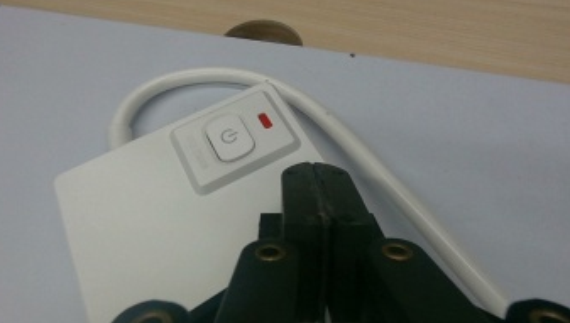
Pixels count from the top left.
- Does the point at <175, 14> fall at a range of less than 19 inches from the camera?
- yes
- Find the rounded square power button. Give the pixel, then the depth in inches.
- <229, 136>, 4.9 inches
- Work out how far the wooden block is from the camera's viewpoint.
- No wooden block in view, so I can't say.
